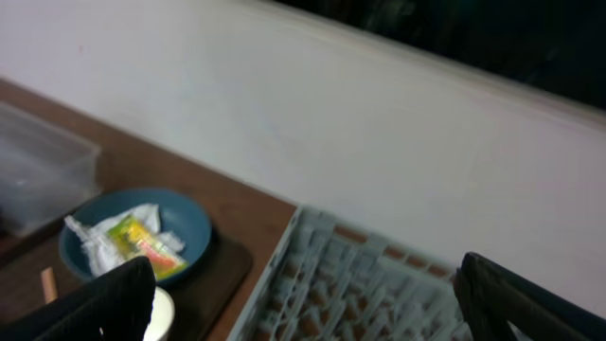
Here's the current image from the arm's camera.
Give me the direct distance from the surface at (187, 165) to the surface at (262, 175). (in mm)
181
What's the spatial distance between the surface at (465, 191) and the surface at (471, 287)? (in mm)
557
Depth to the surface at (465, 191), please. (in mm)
579
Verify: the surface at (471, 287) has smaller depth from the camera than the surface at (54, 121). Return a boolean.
True
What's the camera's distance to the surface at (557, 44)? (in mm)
486
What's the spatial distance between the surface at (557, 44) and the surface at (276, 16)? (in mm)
463
